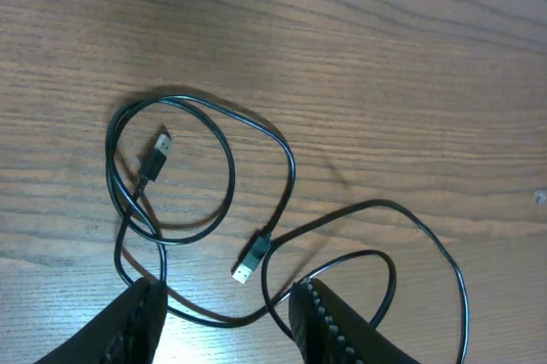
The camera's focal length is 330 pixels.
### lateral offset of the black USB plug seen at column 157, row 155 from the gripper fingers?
left: 5.1 cm

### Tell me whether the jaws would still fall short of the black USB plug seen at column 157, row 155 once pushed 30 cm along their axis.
no

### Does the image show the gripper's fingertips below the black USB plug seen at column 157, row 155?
yes

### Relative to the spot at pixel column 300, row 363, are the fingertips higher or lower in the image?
higher

